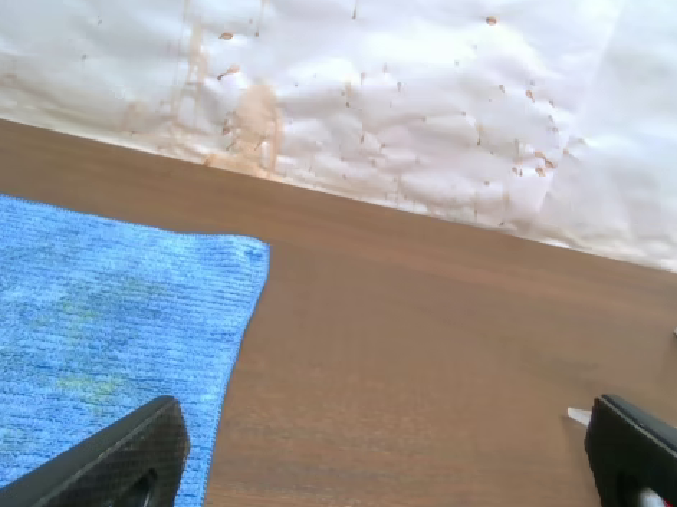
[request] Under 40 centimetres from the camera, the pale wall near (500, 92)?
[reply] no
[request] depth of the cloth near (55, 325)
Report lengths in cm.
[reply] 32.3 centimetres
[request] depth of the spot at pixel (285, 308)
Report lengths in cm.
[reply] 39.3 centimetres
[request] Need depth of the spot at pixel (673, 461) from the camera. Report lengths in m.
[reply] 0.064 metres
